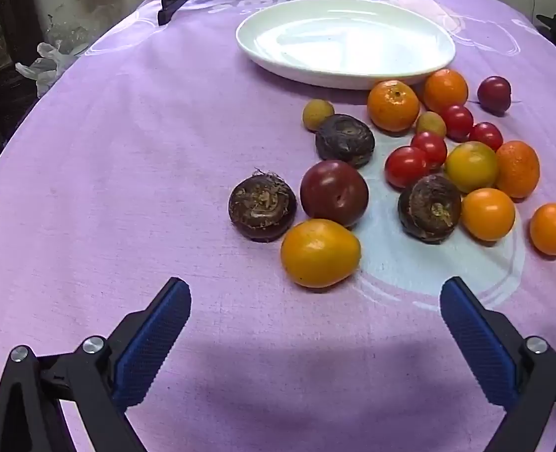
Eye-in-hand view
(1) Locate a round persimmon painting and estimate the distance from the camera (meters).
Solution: I don't see any round persimmon painting in this image.
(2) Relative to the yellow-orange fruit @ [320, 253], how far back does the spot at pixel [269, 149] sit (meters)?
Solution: Approximately 0.085 meters
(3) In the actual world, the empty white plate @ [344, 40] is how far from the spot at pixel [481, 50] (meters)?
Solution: Approximately 0.212 meters
